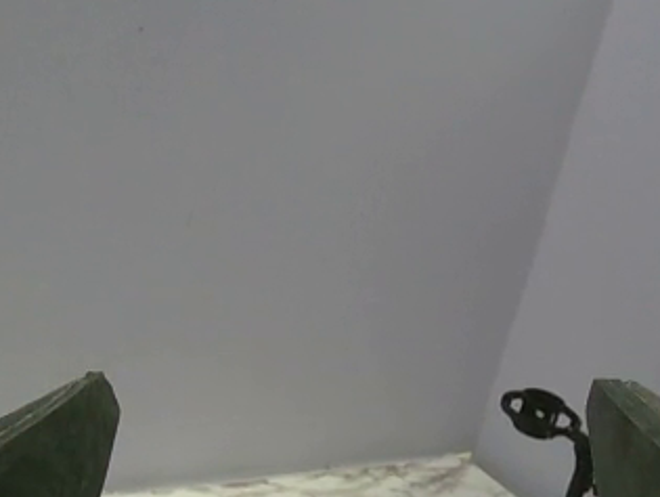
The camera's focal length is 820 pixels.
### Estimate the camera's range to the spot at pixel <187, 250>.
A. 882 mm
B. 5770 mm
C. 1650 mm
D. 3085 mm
A

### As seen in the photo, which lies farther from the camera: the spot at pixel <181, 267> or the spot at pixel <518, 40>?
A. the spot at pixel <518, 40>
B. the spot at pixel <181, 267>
A

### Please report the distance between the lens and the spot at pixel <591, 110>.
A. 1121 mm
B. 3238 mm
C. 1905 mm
A

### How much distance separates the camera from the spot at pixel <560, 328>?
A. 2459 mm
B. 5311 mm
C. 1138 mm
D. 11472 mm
C

